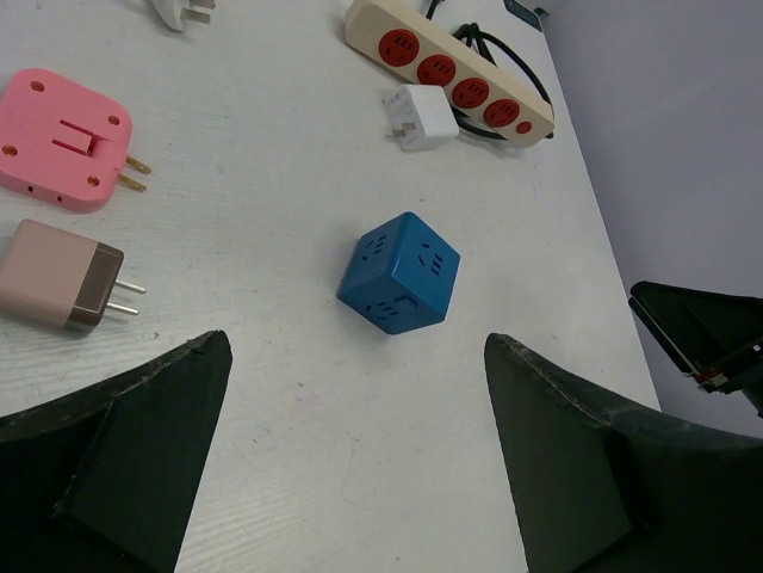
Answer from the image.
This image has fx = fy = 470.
The TCP must translate sideways to align with the pink plug near (63, 136), by 15.4cm left.
The distance separating the blue cube plug adapter from the fingertips is 16.2cm.
Counting only the direction the gripper points, the pink plug near (63, 136) is ahead of the jaw tips by 12.8cm.
Distance from the fingertips to the white plug near (420, 116): 32.0cm.
Relative to the gripper, the rose-gold plug near (54, 275) is on the left.
